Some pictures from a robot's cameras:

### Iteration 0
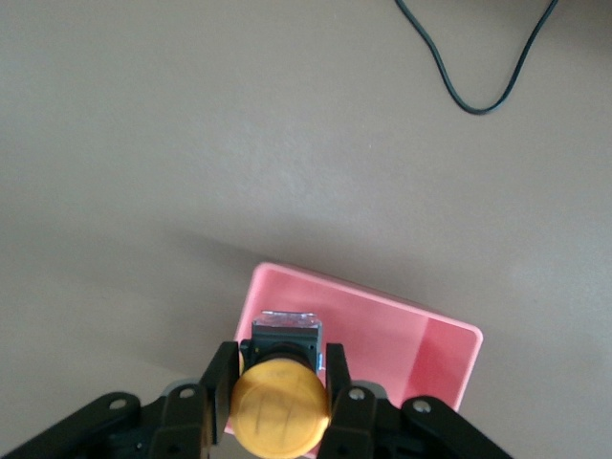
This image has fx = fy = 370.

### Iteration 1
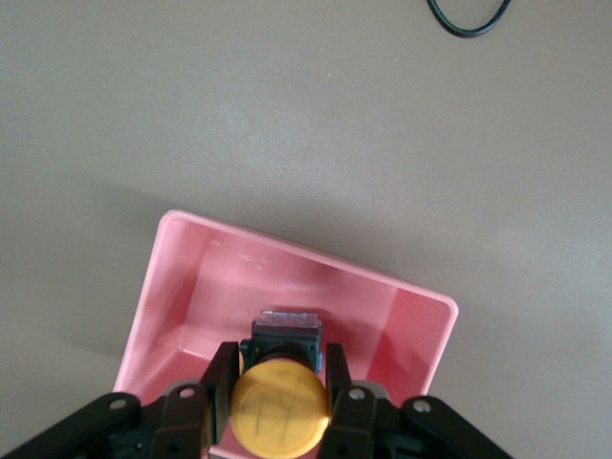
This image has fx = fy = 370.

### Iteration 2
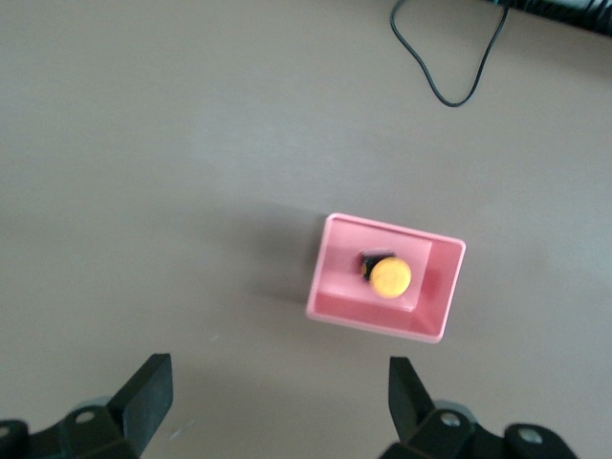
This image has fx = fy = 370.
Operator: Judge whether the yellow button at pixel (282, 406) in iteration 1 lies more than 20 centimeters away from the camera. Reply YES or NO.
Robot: NO
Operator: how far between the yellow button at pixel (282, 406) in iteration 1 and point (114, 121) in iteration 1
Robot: About 19.8 centimeters
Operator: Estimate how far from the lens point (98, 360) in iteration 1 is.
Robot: About 24.6 centimeters
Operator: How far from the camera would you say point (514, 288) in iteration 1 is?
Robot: About 24.6 centimeters
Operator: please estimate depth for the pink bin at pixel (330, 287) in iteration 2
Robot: About 44.3 centimeters
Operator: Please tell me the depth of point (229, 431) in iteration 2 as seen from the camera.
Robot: About 46.0 centimeters
